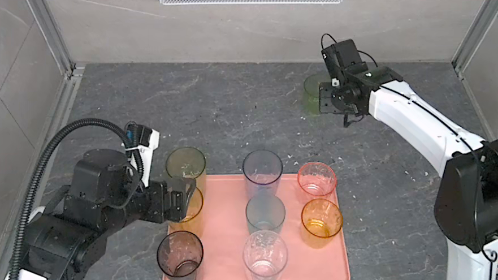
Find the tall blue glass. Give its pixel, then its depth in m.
(263, 168), 0.880 m
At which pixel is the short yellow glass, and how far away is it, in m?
(321, 220), 0.908 m
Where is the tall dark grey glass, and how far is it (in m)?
(178, 259), 0.844 m
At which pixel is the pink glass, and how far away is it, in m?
(317, 180), 0.957 m
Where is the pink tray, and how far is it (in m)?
(291, 241), 0.910 m
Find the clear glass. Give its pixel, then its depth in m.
(264, 259), 0.861 m
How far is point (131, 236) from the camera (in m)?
0.899
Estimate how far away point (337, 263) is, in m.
0.858
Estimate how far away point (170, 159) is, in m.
0.866
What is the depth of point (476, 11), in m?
1.134
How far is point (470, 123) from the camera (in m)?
1.109
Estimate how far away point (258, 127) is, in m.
1.091
